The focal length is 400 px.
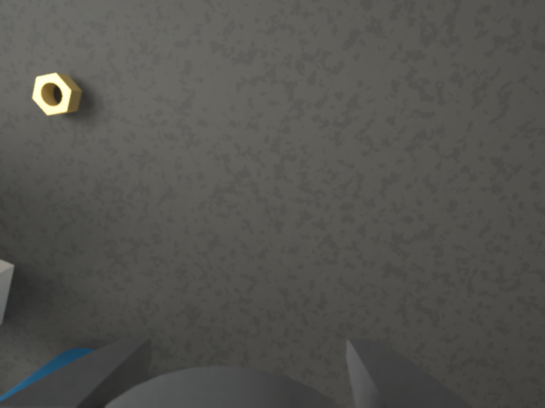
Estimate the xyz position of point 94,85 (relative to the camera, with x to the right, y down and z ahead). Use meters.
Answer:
(-0.095, -0.064, 0.217)

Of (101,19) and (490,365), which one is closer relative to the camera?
(101,19)

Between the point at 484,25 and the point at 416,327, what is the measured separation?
6.28 inches

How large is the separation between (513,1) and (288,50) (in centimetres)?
10.5

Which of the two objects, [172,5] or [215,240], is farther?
[215,240]

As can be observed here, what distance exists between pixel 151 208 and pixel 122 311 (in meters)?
0.07

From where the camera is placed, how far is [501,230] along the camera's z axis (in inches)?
8.26

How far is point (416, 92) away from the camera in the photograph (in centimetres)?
19.8

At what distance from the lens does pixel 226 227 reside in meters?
0.23

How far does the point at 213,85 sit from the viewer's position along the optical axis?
0.21 m

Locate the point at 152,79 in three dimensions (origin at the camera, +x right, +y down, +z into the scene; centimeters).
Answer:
(-6.3, -6.6, 21.2)

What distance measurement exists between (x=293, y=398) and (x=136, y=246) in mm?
190

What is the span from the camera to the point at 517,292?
21.7 centimetres

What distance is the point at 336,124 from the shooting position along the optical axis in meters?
0.21

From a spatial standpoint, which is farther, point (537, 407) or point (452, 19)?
point (537, 407)

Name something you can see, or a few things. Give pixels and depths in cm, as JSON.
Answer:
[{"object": "nut", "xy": [48, 96], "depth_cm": 21.7}]

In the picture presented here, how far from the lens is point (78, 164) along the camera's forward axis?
230mm

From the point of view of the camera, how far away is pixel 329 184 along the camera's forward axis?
0.21 meters
